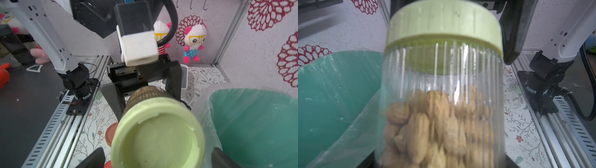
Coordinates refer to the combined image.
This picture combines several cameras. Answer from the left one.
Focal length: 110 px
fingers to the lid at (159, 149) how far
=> about 1.4cm
